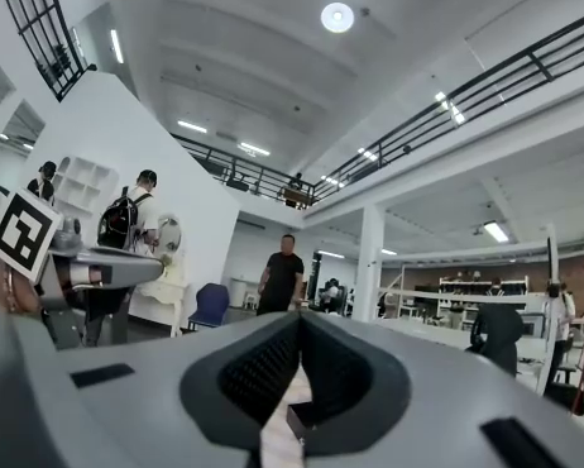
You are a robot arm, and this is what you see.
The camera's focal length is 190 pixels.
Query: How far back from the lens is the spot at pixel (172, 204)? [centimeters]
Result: 250.2 centimeters
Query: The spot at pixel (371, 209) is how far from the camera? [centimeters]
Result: 262.6 centimeters
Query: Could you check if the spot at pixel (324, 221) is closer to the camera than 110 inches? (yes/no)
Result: no
